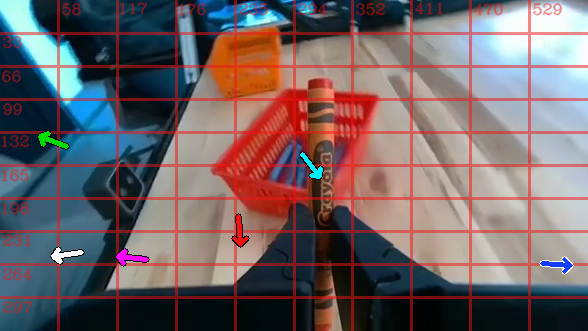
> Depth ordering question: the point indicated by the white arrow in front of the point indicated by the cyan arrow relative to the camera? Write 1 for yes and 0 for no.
0
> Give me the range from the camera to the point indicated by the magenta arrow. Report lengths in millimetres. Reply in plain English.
The point indicated by the magenta arrow sits about 296 mm away.
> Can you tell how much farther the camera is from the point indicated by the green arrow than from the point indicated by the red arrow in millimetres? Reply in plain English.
I'd say 1831 mm.
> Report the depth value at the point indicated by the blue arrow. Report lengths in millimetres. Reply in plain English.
It's about 218 mm away.
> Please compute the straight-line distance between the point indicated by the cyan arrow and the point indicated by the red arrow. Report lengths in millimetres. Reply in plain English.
Around 205 mm, point to point.
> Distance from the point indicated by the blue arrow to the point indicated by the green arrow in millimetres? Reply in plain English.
approx 2685 mm
